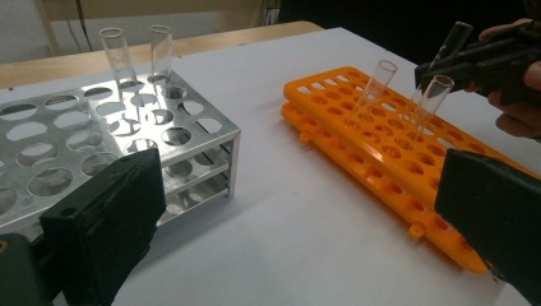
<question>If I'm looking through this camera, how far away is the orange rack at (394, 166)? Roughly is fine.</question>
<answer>Roughly 23 cm.</answer>
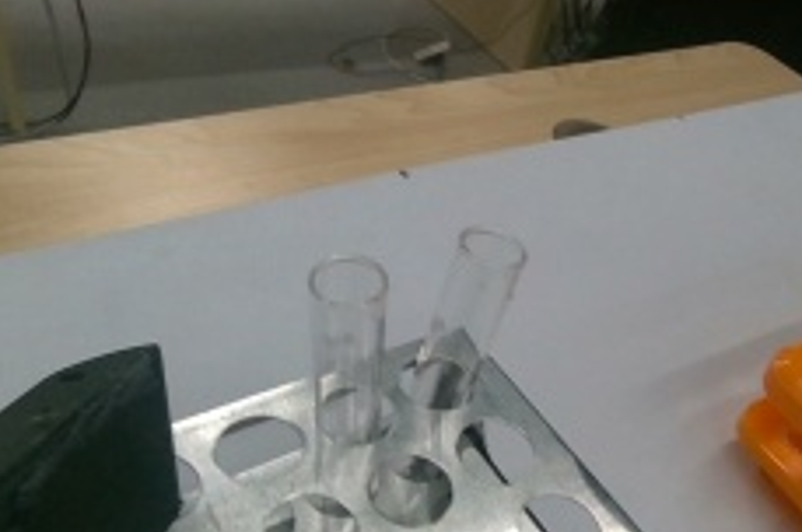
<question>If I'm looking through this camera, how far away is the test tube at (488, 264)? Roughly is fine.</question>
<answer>Roughly 16 cm.</answer>
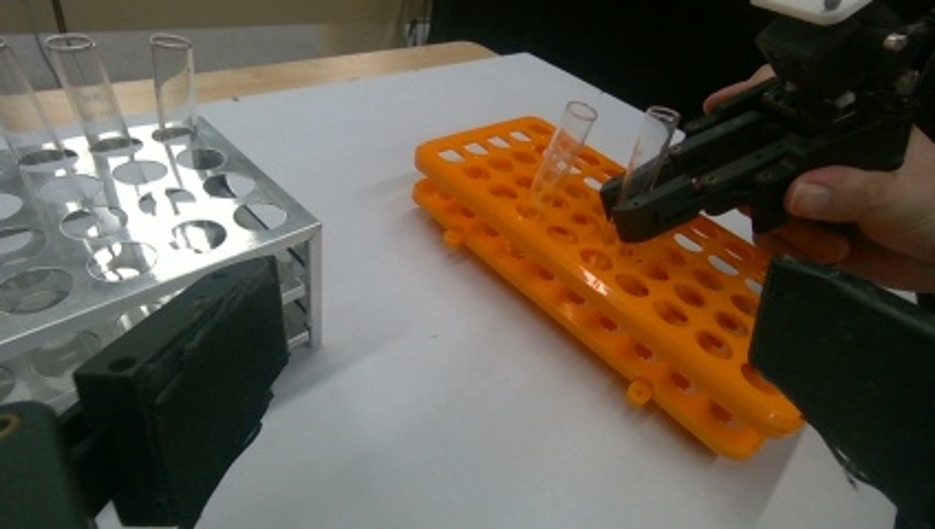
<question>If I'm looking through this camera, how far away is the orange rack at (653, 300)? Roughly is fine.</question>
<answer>Roughly 23 cm.</answer>
